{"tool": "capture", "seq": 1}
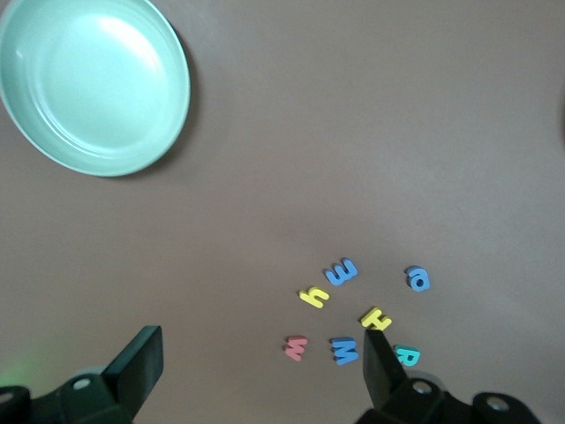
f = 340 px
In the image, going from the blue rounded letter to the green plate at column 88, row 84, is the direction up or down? up
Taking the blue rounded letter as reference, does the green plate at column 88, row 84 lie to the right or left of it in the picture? left
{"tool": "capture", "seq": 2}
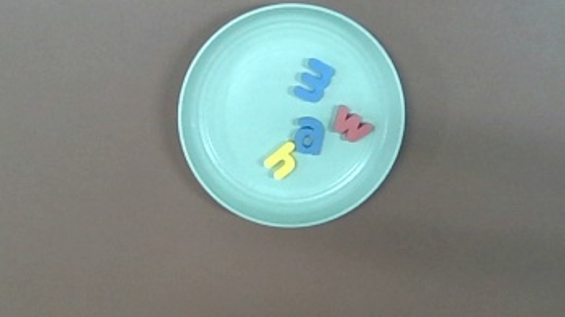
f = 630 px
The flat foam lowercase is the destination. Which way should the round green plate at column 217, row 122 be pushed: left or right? right
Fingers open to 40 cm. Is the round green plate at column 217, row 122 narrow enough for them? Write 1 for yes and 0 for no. 1
